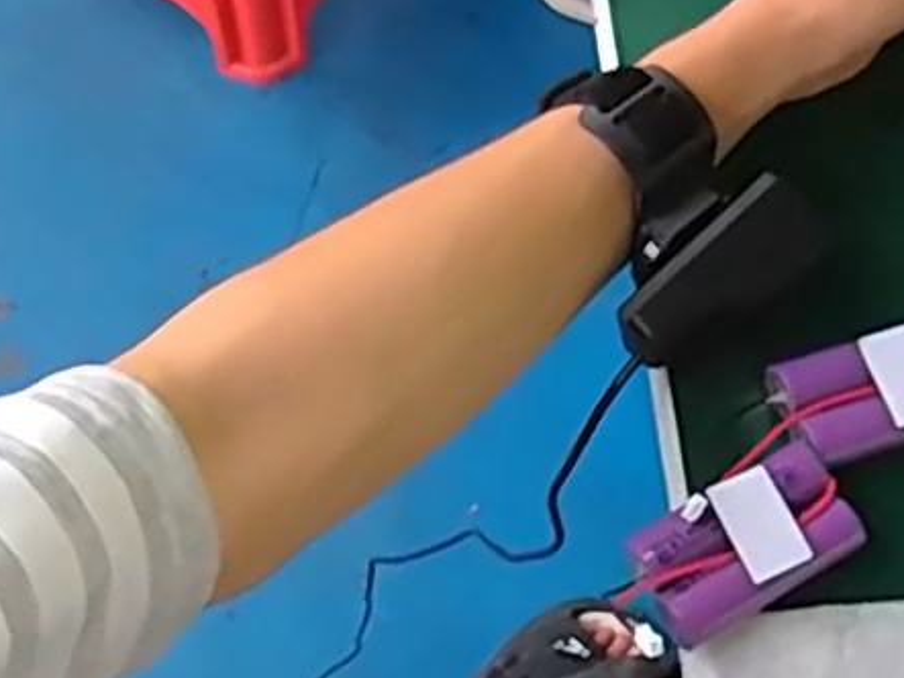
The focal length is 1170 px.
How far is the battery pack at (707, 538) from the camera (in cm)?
35.4
